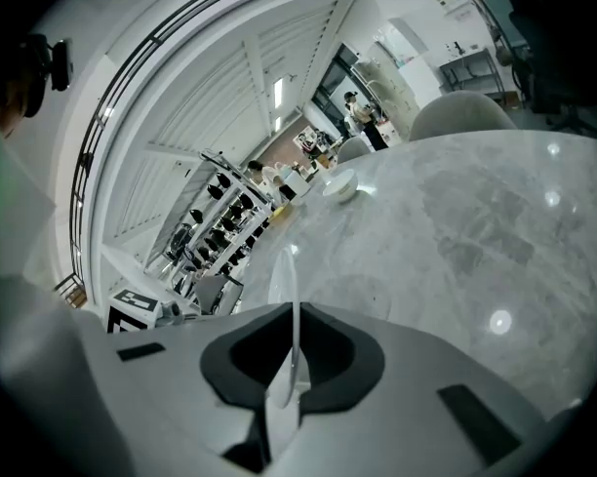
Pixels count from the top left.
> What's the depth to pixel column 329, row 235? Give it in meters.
around 0.32 m
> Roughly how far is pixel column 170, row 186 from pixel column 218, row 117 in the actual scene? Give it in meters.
around 1.82 m
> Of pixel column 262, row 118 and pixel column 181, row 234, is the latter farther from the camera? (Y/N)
N
